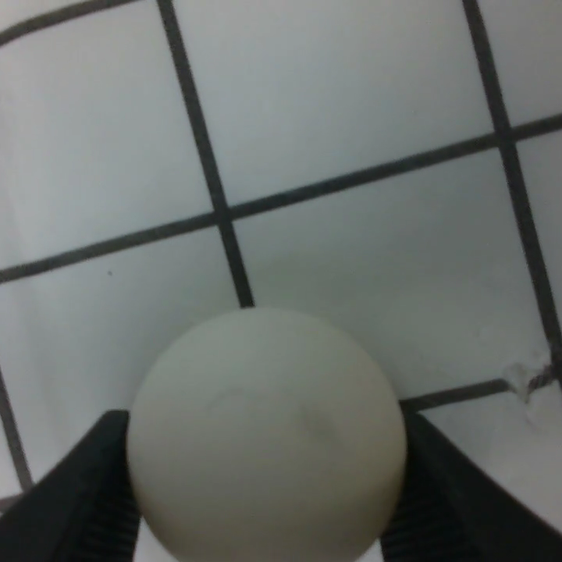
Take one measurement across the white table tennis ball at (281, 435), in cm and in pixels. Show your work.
True size: about 4.0 cm
Edges: (127, 435), (404, 435)
Apparent size = 404 - 127 = 277 px
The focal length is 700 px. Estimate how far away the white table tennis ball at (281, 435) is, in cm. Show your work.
Distance = focal length * true size / apparent size = 700 * 4.0 / 277 = 10.1 cm
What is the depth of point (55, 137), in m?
0.120
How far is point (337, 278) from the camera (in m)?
0.118
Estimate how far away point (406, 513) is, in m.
0.103
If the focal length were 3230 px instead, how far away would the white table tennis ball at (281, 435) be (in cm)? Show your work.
Distance = focal length * true size / apparent size = 3230 * 4.0 / 277 = 46.6 cm
